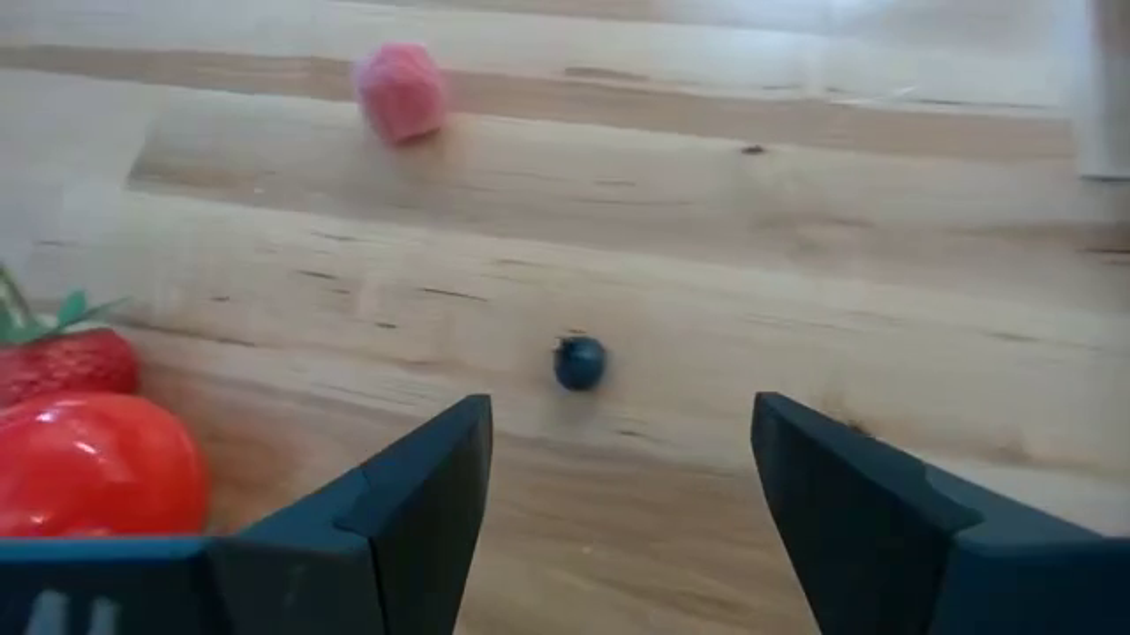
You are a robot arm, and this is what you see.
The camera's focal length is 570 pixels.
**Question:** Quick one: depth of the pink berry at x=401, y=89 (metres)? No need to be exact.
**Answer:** About 0.17 metres from the camera.

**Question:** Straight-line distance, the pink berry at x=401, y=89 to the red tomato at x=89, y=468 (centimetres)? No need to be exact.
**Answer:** Just about 12 centimetres.

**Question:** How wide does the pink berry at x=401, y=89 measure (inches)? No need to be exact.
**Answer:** The pink berry at x=401, y=89: about 1 inch.

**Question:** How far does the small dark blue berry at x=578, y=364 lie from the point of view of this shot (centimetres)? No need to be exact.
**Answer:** Close to 15 centimetres.

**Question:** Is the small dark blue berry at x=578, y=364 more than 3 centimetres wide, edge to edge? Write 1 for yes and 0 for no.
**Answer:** 0

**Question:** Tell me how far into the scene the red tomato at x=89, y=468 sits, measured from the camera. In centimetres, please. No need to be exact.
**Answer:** That's 12 centimetres.

